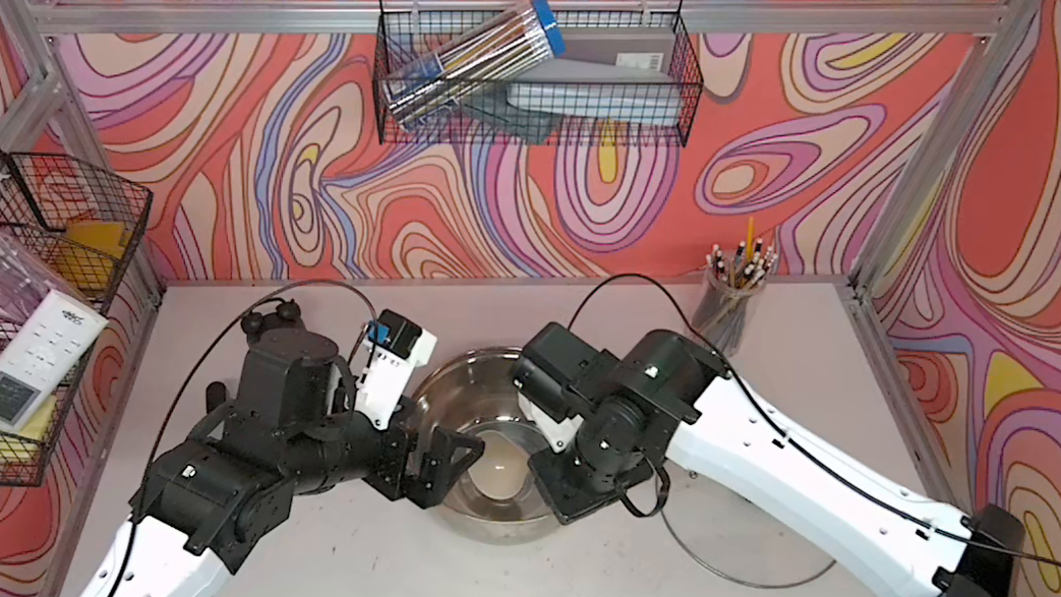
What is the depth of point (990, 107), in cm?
97.2
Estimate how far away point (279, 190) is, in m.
1.133
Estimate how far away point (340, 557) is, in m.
0.934
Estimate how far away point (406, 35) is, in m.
0.905
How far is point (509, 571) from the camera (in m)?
0.918
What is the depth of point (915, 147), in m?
1.080
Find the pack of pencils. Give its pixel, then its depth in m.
(499, 50), 0.798 m
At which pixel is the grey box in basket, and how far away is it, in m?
(603, 74), 0.894 m
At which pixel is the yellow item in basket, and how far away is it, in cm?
(91, 250), 78.9 cm
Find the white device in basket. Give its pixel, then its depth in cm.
(28, 375), 70.4 cm
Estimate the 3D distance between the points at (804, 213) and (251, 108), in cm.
85.0
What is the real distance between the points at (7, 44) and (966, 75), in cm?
120.8
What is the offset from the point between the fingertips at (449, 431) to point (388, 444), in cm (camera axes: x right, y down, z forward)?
-4.7, 0.1, -9.3
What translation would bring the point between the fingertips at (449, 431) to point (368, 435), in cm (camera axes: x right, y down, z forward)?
-6.2, -0.7, -9.6
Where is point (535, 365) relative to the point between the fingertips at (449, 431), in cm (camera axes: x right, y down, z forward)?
7.3, -6.4, -10.3
